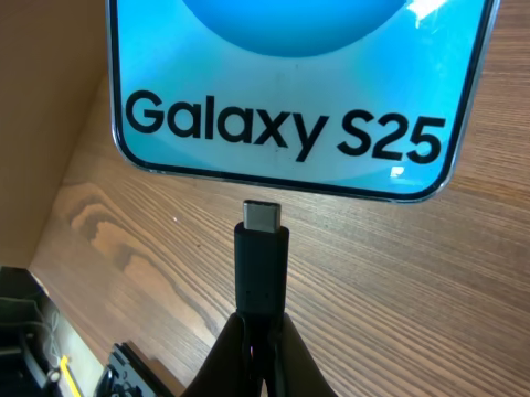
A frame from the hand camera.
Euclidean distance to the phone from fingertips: 0.061 meters
